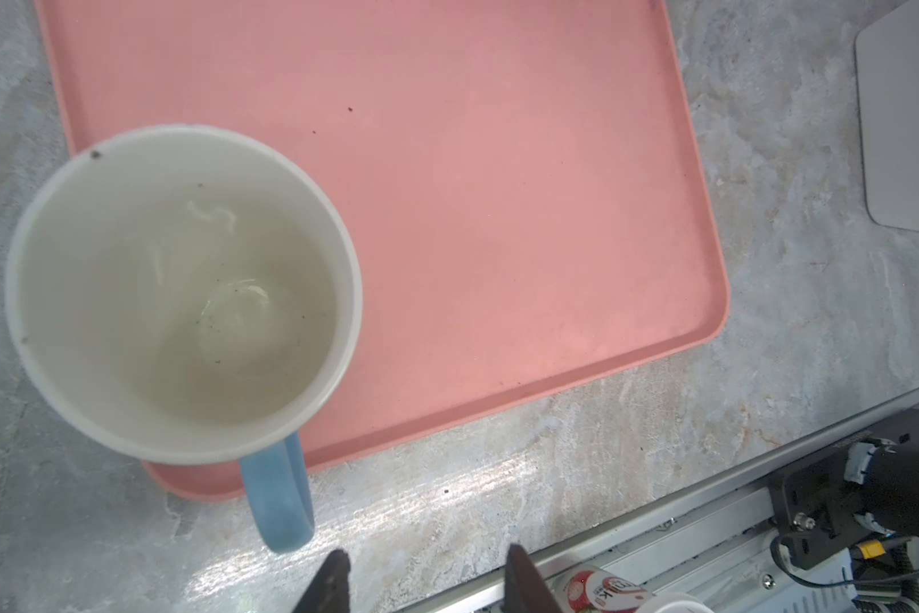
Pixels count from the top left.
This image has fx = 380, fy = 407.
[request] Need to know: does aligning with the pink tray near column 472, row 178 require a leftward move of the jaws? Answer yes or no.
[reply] no
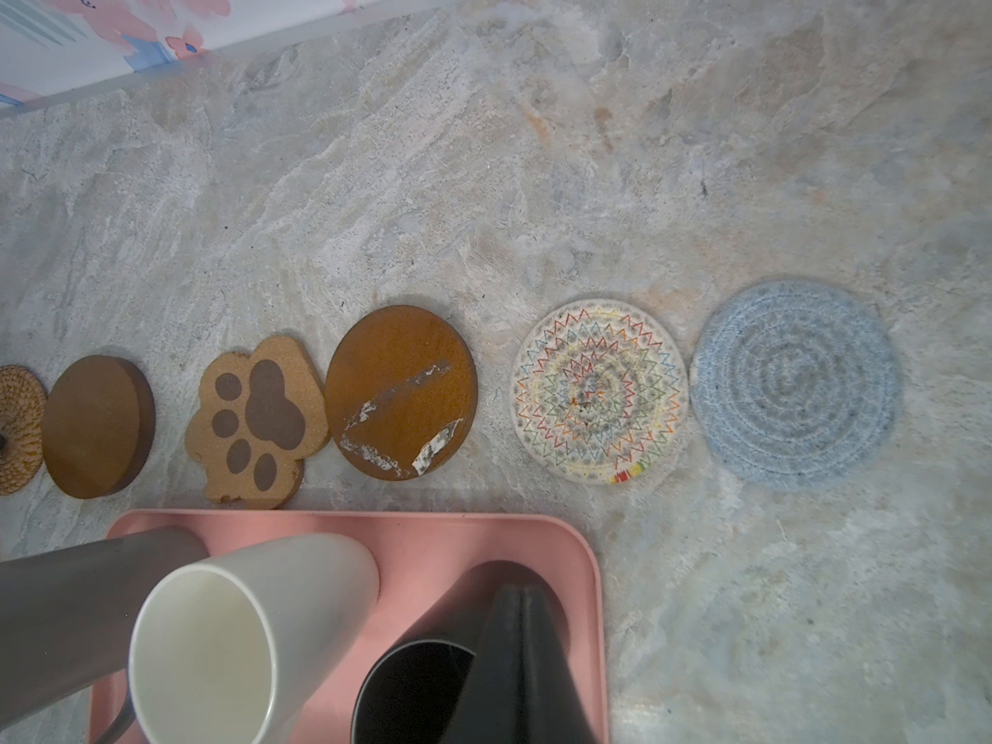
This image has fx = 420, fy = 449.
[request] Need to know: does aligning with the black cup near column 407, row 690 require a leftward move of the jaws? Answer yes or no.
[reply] yes
